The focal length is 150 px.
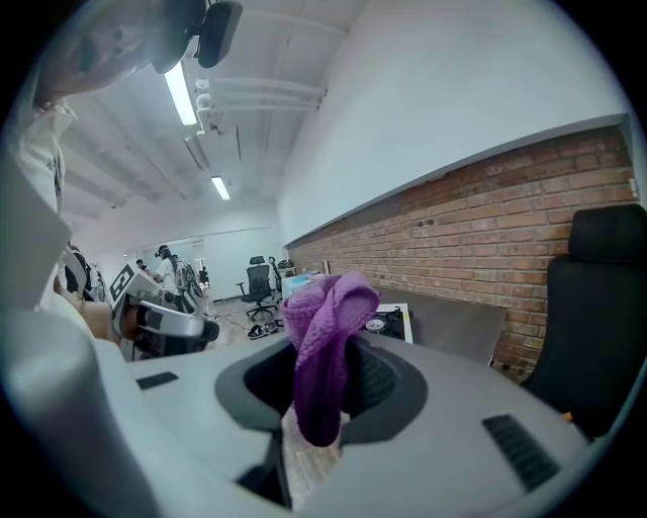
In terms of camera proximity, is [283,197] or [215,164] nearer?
[215,164]

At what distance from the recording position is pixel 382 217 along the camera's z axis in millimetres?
1109

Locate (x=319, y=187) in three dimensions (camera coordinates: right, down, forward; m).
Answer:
(-0.018, -0.808, 1.714)

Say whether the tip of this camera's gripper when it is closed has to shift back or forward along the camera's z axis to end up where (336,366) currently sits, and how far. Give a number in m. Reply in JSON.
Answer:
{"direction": "back", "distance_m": 0.027}

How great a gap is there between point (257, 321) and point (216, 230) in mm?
3219

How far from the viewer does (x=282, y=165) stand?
118.15 inches

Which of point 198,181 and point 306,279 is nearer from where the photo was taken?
point 306,279

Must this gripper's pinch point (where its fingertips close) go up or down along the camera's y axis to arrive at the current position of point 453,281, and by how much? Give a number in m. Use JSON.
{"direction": "down", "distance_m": 0.088}

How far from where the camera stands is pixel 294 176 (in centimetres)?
254.7

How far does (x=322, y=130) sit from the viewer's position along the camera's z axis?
1.40 meters

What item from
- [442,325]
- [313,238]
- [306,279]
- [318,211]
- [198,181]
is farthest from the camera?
[198,181]

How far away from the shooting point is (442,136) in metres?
0.47

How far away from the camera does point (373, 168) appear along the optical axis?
0.92 metres

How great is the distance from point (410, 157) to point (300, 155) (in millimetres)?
1957

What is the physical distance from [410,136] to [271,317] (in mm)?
3189

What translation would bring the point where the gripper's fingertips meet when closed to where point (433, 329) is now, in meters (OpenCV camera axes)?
(0.462, 0.246, 0.400)

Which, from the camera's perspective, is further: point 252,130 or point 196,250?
point 196,250

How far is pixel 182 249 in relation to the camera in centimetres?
377.6

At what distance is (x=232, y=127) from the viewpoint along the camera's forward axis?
4.893 ft

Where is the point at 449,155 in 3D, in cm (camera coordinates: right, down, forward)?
(55.9, -44.1, 47.8)

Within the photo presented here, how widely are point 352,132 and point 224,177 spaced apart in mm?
3077

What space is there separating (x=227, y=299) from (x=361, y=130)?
5079mm

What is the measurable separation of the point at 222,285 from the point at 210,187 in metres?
2.91

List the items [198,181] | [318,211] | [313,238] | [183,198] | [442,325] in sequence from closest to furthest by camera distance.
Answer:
1. [442,325]
2. [318,211]
3. [313,238]
4. [198,181]
5. [183,198]

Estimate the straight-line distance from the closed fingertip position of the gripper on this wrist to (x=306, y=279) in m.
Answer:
1.99

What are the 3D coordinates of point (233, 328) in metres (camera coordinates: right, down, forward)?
(-1.625, 1.328, 2.426)

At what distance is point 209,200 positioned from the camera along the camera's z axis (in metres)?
4.02
